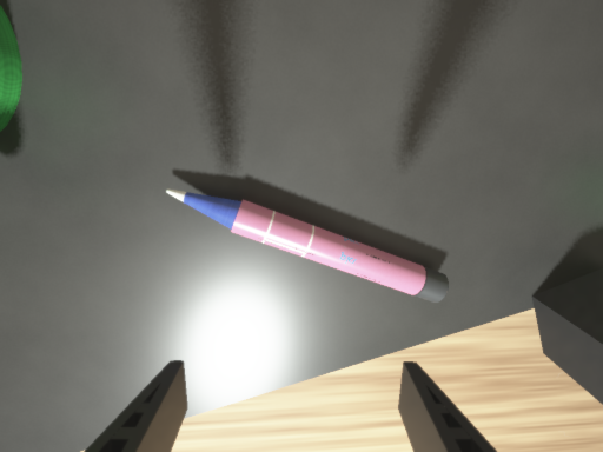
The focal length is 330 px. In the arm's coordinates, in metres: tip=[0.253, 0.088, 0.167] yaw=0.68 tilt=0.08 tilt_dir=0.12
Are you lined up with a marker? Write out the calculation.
Marker: at (319, 245)
Going straight down, the gripper lands at: (285, 280)
Gap right in the image ≈ 0.014 m
Gap up in the image ≈ 0.024 m
Image right, in the arm's axes = (cos(yaw), sin(yaw)) = (cos(0.68), sin(0.68)) = (0.778, 0.629)
Image up, in the arm's axes = (-sin(yaw), cos(yaw)) = (-0.629, 0.778)
Move = gap right · image right + gap up · image up = 0.014 · (0.778, 0.629) + 0.024 · (-0.629, 0.778) = (-0.004, 0.027) m
New position = tip + move = (0.253, 0.088) + (-0.004, 0.027) = (0.249, 0.115) m
Distance to move = √((-0.004)² + 0.027²) = 0.027 m
Lined up (within 0.02 m)? 0.027 ≥ 0.02, so no
